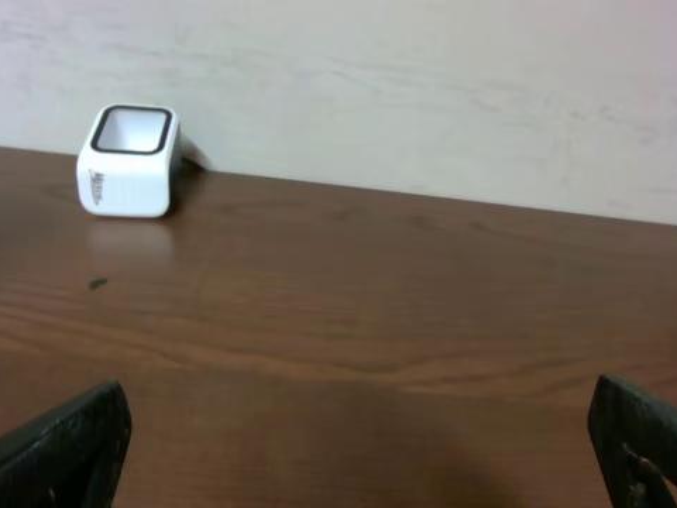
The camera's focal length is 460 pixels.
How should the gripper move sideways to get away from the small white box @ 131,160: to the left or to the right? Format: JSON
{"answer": "right"}
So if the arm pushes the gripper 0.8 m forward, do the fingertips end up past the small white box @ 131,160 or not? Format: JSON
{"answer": true}
